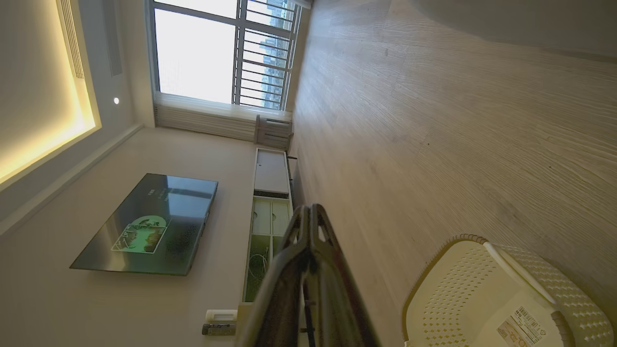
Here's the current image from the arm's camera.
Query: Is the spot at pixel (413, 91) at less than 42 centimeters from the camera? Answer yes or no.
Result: no
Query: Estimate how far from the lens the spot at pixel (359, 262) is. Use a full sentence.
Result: The camera depth at the spot at pixel (359, 262) is 108.7 centimeters.
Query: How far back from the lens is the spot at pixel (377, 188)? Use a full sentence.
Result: Looking through the camera, the spot at pixel (377, 188) is about 100.4 centimeters away.
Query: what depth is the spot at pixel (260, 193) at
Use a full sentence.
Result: The spot at pixel (260, 193) sits 211.4 centimeters from the camera.
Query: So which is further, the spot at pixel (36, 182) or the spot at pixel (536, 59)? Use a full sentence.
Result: Of the spot at pixel (36, 182) and the spot at pixel (536, 59), the one sitting further away is the spot at pixel (36, 182).
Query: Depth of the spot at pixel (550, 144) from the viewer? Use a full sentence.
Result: From the viewpoint of this photo, the spot at pixel (550, 144) is 41.0 centimeters away.
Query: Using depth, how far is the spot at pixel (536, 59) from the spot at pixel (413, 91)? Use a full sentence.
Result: distance from the spot at pixel (536, 59) to the spot at pixel (413, 91) is roughly 39.8 centimeters
